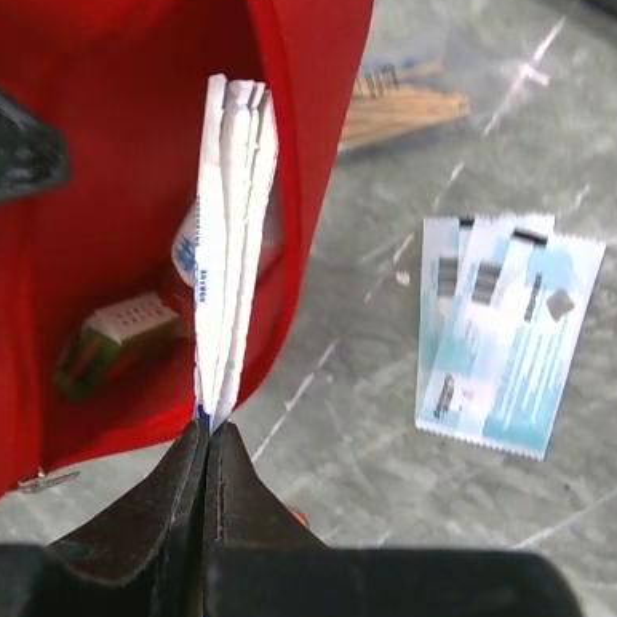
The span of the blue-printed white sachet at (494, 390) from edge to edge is 0.058 m.
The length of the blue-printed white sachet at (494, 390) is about 0.103 m.
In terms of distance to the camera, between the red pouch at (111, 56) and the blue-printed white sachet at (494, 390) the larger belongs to the blue-printed white sachet.
